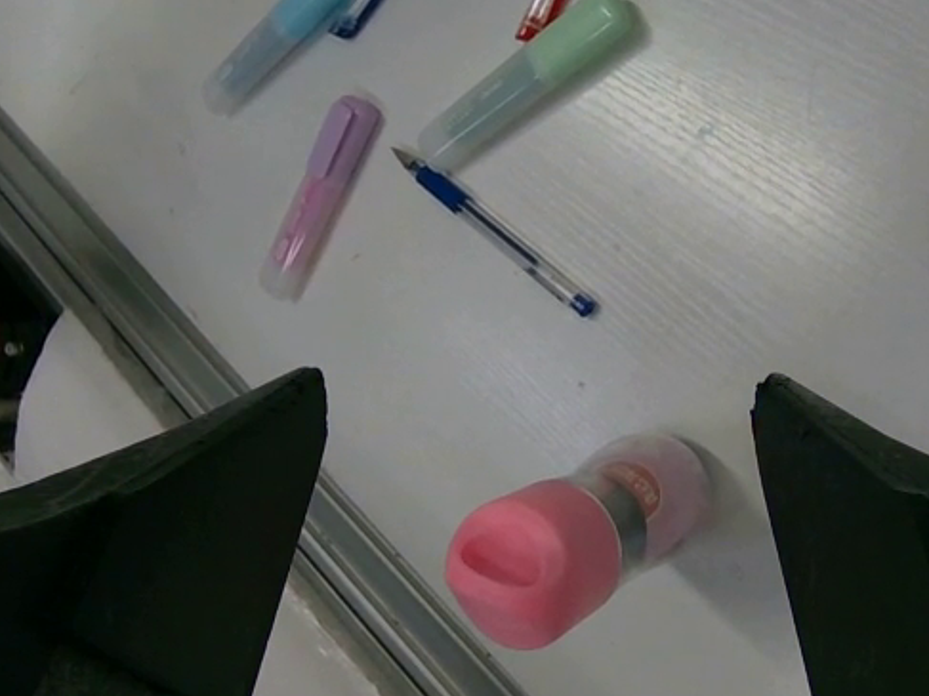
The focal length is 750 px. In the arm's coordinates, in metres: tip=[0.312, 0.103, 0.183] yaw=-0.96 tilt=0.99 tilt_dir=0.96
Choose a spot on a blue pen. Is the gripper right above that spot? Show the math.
Blue pen: at (432, 182)
Spot straight below the gripper: (751, 354)
Gap right in the picture ≈ -0.153 m
Gap up in the picture ≈ 0.080 m
Picture right, in the arm's axes = (cos(yaw), sin(yaw)) = (cos(-0.96), sin(-0.96)) = (0.574, -0.819)
Picture up, in the arm's axes = (-sin(yaw), cos(yaw)) = (0.819, 0.574)
Move = gap right * picture right + gap up * picture up = -0.153 * (0.574, -0.819) + 0.080 * (0.819, 0.574) = (-0.022, 0.171) m
Target = tip + move = (0.312, 0.103) + (-0.022, 0.171) = (0.290, 0.274) m
Distance to move = sqrt((-0.022)^2 + 0.171^2) = 0.172 m
Lined up (within 0.02 m)? 0.172 >= 0.02, so no
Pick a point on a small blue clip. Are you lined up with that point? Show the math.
Small blue clip: at (351, 21)
Spot straight below the gripper: (751, 354)
Gap right in the picture ≈ -0.209 m
Gap up in the picture ≈ 0.171 m
Picture right, in the arm's axes = (cos(yaw), sin(yaw)) = (cos(-0.96), sin(-0.96)) = (0.574, -0.819)
Picture up, in the arm's axes = (-sin(yaw), cos(yaw)) = (0.819, 0.574)
Move = gap right * picture right + gap up * picture up = -0.209 * (0.574, -0.819) + 0.171 * (0.819, 0.574) = (0.020, 0.269) m
Target = tip + move = (0.312, 0.103) + (0.020, 0.269) = (0.332, 0.372) m
Distance to move = sqrt(0.020^2 + 0.269^2) = 0.270 m
Lined up (within 0.02 m)? 0.270 >= 0.02, so no
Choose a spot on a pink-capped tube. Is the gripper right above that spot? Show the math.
Pink-capped tube: at (351, 124)
Spot straight below the gripper: (751, 354)
Gap right in the picture ≈ -0.199 m
Gap up in the picture ≈ 0.113 m
Picture right, in the arm's axes = (cos(yaw), sin(yaw)) = (cos(-0.96), sin(-0.96)) = (0.574, -0.819)
Picture up, in the arm's axes = (-sin(yaw), cos(yaw)) = (0.819, 0.574)
Move = gap right * picture right + gap up * picture up = -0.199 * (0.574, -0.819) + 0.113 * (0.819, 0.574) = (-0.022, 0.228) m
Target = tip + move = (0.312, 0.103) + (-0.022, 0.228) = (0.290, 0.331) m
Distance to move = sqrt((-0.022)^2 + 0.228^2) = 0.229 m
Lined up (within 0.02 m)? 0.229 >= 0.02, so no
